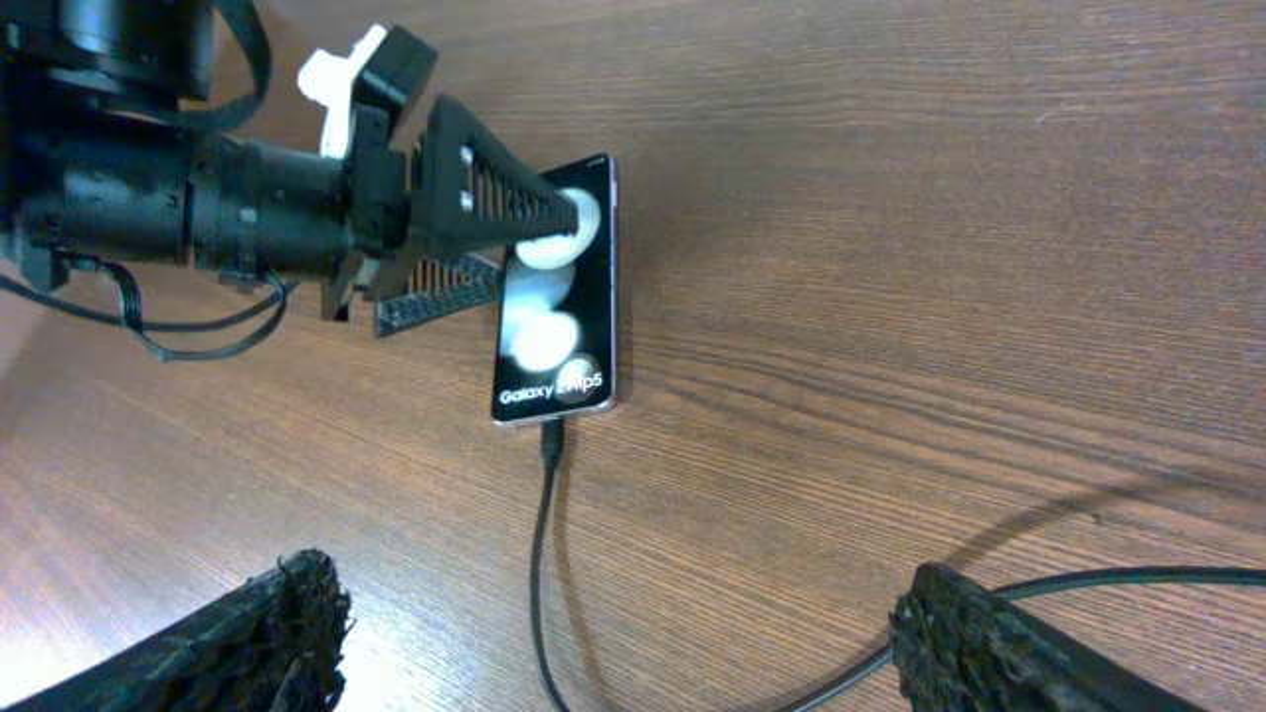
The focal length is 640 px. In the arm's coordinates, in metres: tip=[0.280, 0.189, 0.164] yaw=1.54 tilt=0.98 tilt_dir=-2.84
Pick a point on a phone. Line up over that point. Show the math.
Phone: pixel (556, 333)
Going straight down, the gripper lands at: (834, 649)
Offset right in the picture ≈ -0.123 m
Offset up in the picture ≈ 0.156 m
Picture right, in the arm's axes = (cos(yaw), sin(yaw)) = (cos(1.54), sin(1.54)) = (0.031, 1.000)
Picture up, in the arm's axes = (-sin(yaw), cos(yaw)) = (-1.000, 0.031)
Move = offset right × picture right + offset up × picture up = -0.123 × (0.031, 1.000) + 0.156 × (-1.000, 0.031) = (-0.160, -0.118) m
Target = tip + move = (0.280, 0.189) + (-0.160, -0.118) = (0.120, 0.071) m
Length of the move = √((-0.160)² + (-0.118)²) = 0.199 m
Lined up before moving (within 0.02 m)? 0.199 ≥ 0.02, so no
